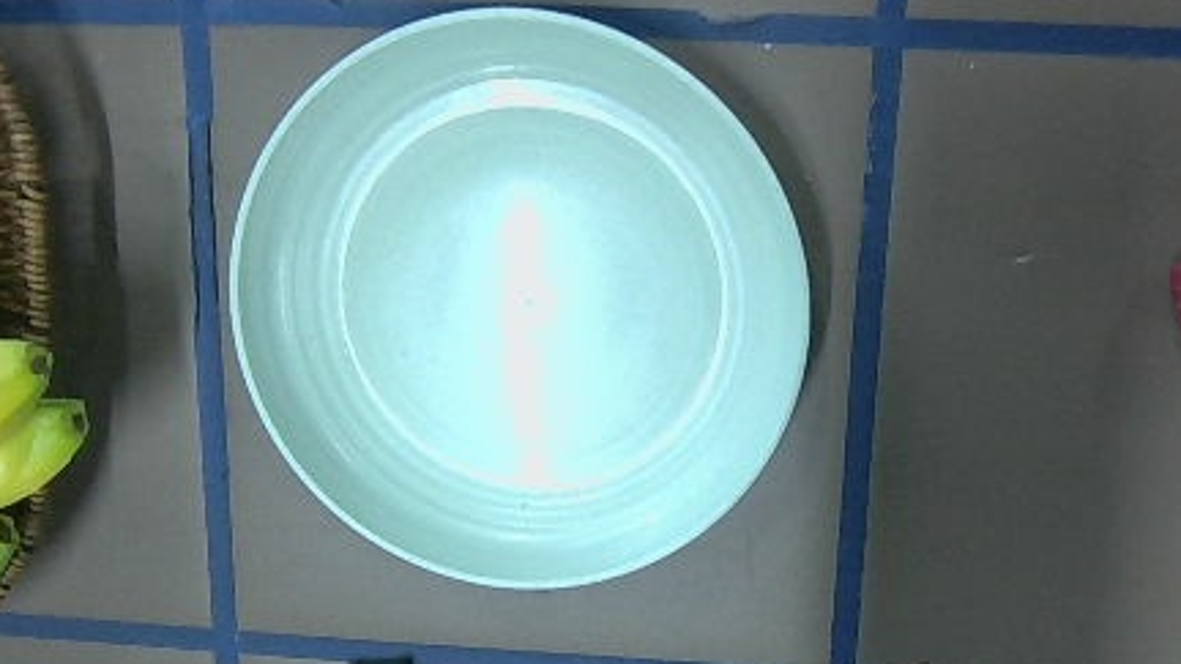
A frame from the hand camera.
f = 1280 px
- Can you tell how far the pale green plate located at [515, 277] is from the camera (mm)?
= 445
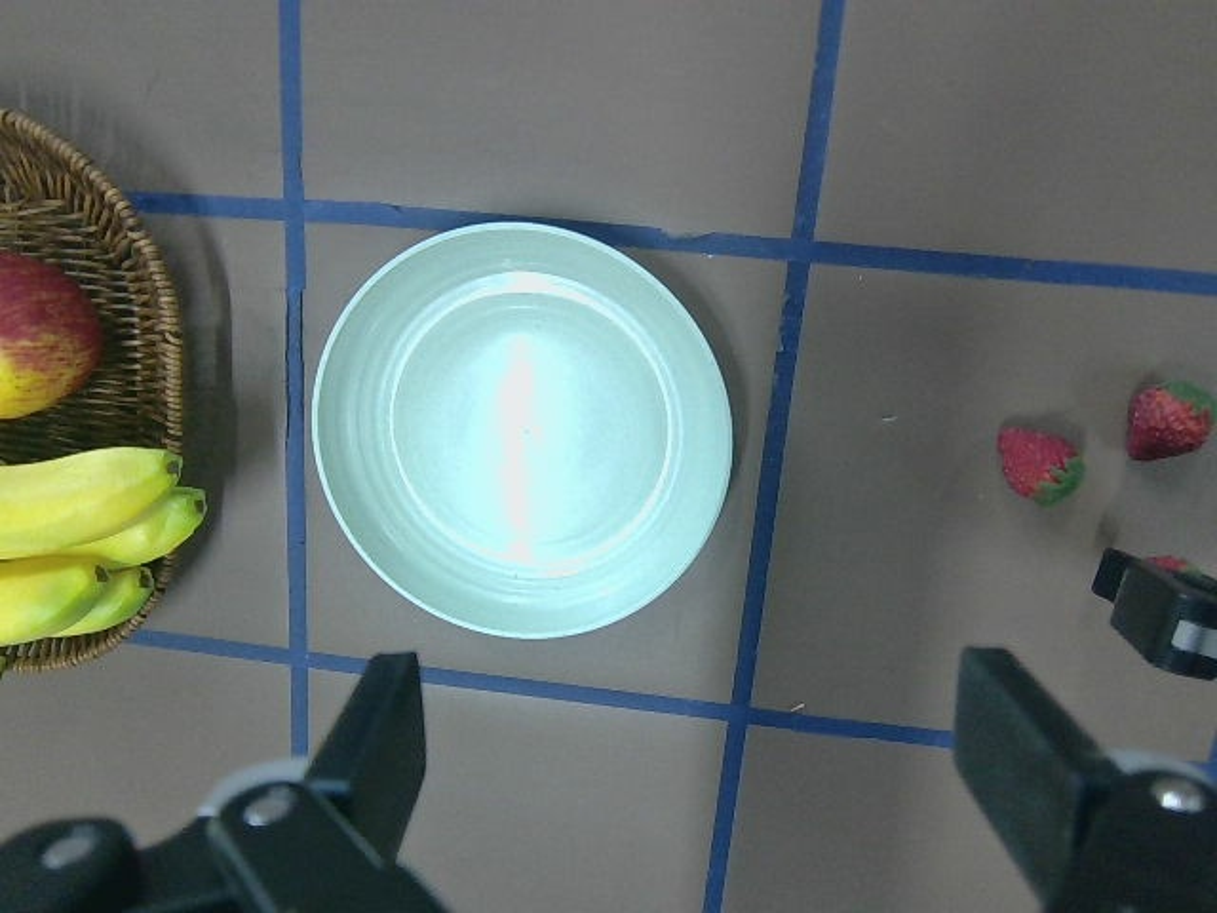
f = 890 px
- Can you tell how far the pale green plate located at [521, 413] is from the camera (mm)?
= 427
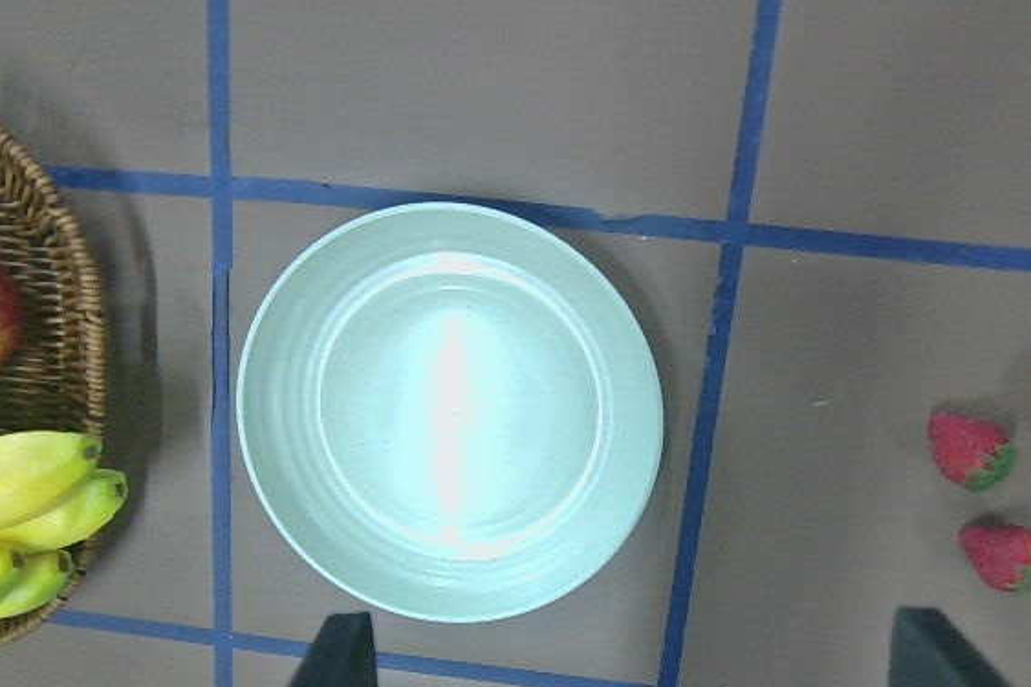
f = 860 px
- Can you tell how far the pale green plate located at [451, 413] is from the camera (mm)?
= 409
